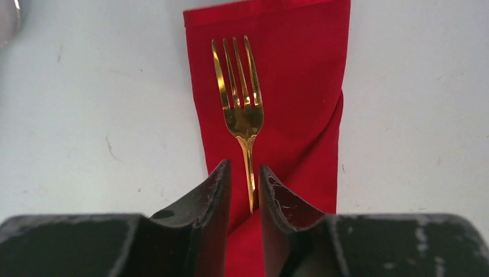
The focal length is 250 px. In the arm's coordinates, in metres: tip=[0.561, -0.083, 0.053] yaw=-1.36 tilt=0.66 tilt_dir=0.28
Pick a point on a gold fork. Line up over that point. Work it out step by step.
Gold fork: pixel (243, 118)
Spot straight below the gripper: (245, 156)
Offset right in the picture ≈ 0.000 m
Offset up in the picture ≈ 0.028 m
Picture right, in the arm's axes = (cos(yaw), sin(yaw)) = (cos(-1.36), sin(-1.36)) = (0.209, -0.978)
Picture up, in the arm's axes = (-sin(yaw), cos(yaw)) = (0.978, 0.209)
Move = offset right × picture right + offset up × picture up = 0.000 × (0.209, -0.978) + 0.028 × (0.978, 0.209) = (0.027, 0.006) m
Target = tip + move = (0.561, -0.083) + (0.027, 0.006) = (0.588, -0.077) m
Length of the move = √(0.027² + 0.006²) = 0.028 m
Lined up before moving (within 0.02 m)? 0.028 ≥ 0.02, so no
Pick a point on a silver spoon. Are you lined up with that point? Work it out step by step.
Silver spoon: pixel (14, 17)
Spot straight below the gripper: (245, 156)
Offset right in the picture ≈ -0.157 m
Offset up in the picture ≈ 0.096 m
Picture right, in the arm's axes = (cos(yaw), sin(yaw)) = (cos(-1.36), sin(-1.36)) = (0.209, -0.978)
Picture up, in the arm's axes = (-sin(yaw), cos(yaw)) = (0.978, 0.209)
Move = offset right × picture right + offset up × picture up = -0.157 × (0.209, -0.978) + 0.096 × (0.978, 0.209) = (0.061, 0.174) m
Target = tip + move = (0.561, -0.083) + (0.061, 0.174) = (0.622, 0.091) m
Length of the move = √(0.061² + 0.174²) = 0.184 m
Lined up (within 0.02 m)? 0.184 ≥ 0.02, so no
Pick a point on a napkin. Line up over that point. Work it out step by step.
Napkin: pixel (294, 29)
Spot straight below the gripper: (245, 156)
Offset right in the picture ≈ 0.032 m
Offset up in the picture ≈ 0.082 m
Picture right, in the arm's axes = (cos(yaw), sin(yaw)) = (cos(-1.36), sin(-1.36)) = (0.209, -0.978)
Picture up, in the arm's axes = (-sin(yaw), cos(yaw)) = (0.978, 0.209)
Move = offset right × picture right + offset up × picture up = 0.032 × (0.209, -0.978) + 0.082 × (0.978, 0.209) = (0.087, -0.014) m
Target = tip + move = (0.561, -0.083) + (0.087, -0.014) = (0.648, -0.097) m
Length of the move = √(0.087² + (-0.014)²) = 0.088 m
Lined up before moving (within 0.02 m)? 0.088 ≥ 0.02, so no
